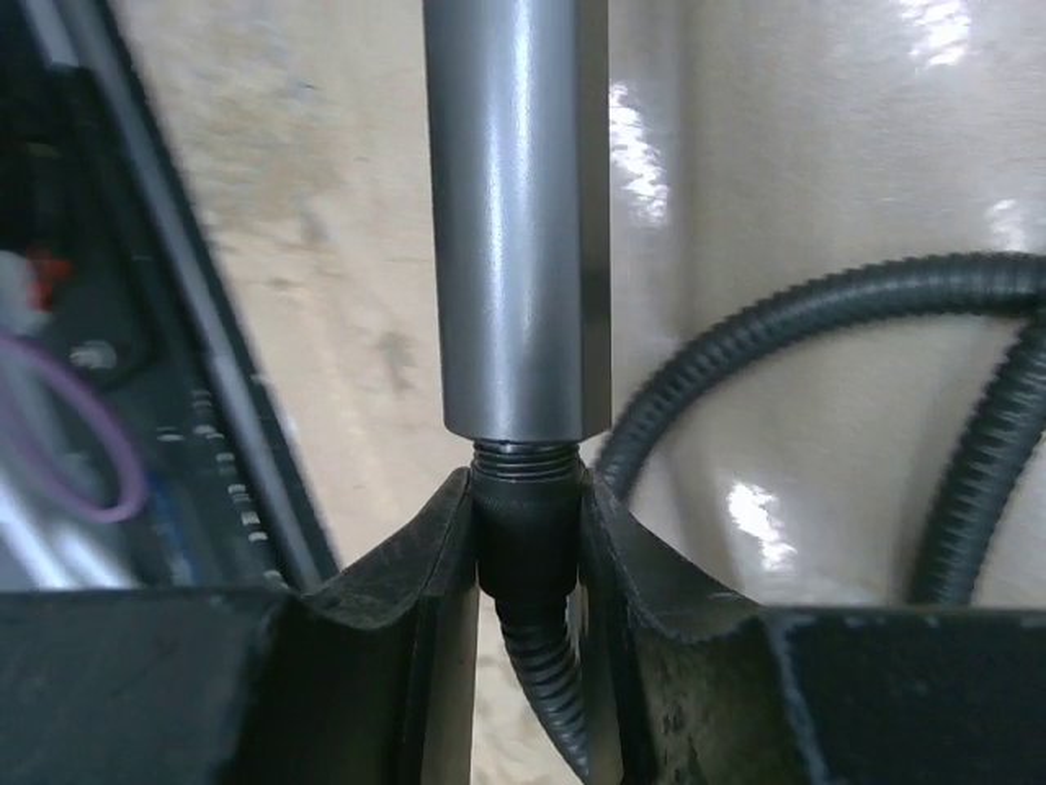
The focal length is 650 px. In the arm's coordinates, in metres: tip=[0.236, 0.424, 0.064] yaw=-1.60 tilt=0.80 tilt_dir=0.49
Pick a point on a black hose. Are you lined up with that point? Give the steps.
Black hose: pixel (1007, 421)
Going straight down, the gripper lands at: (596, 440)
Offset right in the image ≈ 0.092 m
Offset up in the image ≈ 0.020 m
Image right, in the arm's axes = (cos(yaw), sin(yaw)) = (cos(-1.60), sin(-1.60)) = (-0.029, -1.000)
Image up, in the arm's axes = (-sin(yaw), cos(yaw)) = (1.000, -0.029)
Move = offset right · image right + offset up · image up = 0.092 · (-0.029, -1.000) + 0.020 · (1.000, -0.029) = (0.017, -0.093) m
New position = tip + move = (0.236, 0.424) + (0.017, -0.093) = (0.253, 0.331) m
Distance to move = √(0.017² + (-0.093)²) = 0.095 m
Lined up (within 0.02 m)? 0.095 ≥ 0.02, so no
